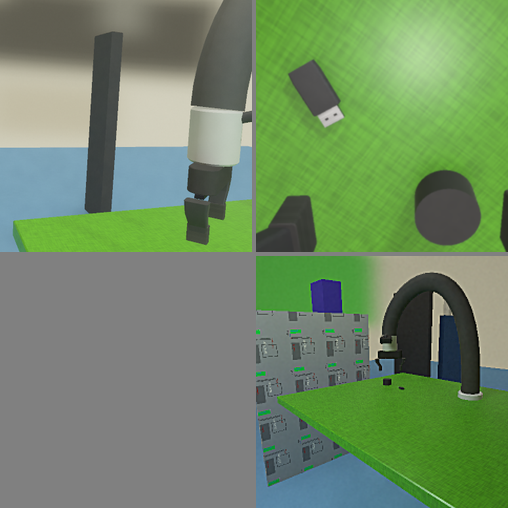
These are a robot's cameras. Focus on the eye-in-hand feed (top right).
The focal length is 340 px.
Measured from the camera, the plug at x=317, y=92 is 21 cm away.
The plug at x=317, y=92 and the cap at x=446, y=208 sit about 10 cm from each other.
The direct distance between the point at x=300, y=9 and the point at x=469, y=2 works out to 9 cm.
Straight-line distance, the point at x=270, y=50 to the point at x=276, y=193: 10 cm.
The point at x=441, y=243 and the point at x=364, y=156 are 7 cm apart.
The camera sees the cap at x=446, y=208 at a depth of 20 cm.
